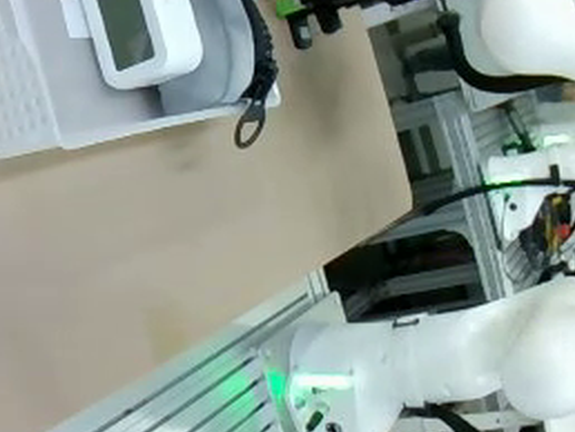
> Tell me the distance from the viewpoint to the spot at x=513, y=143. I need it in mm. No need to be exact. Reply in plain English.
The camera is separated from the spot at x=513, y=143 by 2277 millimeters.
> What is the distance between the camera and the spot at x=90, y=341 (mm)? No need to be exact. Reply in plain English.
The distance from the camera to the spot at x=90, y=341 comes out to 565 millimeters.
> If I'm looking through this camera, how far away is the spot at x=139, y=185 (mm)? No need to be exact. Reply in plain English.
The camera sees the spot at x=139, y=185 at a depth of 644 millimeters.
